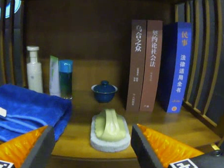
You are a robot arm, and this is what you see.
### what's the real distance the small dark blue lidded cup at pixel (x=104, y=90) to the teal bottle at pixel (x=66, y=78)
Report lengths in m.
0.114

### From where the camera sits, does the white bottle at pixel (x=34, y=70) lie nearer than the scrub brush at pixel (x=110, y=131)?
Nope.

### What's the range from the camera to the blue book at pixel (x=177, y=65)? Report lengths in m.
0.378

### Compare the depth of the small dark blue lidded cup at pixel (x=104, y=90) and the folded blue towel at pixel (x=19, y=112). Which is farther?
small dark blue lidded cup

